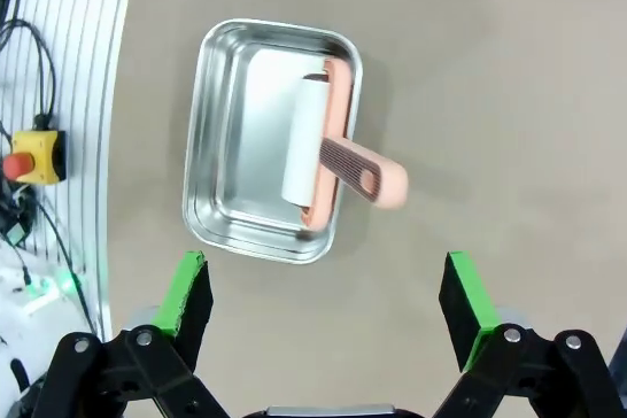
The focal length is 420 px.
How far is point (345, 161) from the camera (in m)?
0.253
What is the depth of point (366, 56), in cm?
35.4
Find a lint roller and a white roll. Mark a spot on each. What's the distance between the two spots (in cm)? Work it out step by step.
Lint roller: at (323, 155), depth: about 29.5 cm
White roll: at (309, 114), depth: about 32.0 cm
Offset across the image: about 3.4 cm
Depth offset = 32.0 - 29.5 = 2.5 cm
Total distance = sqrt(offset across the image^2 + depth offset^2) = sqrt(3.4^2 + 2.5^2) = 4.2 cm
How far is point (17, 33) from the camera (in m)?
0.533
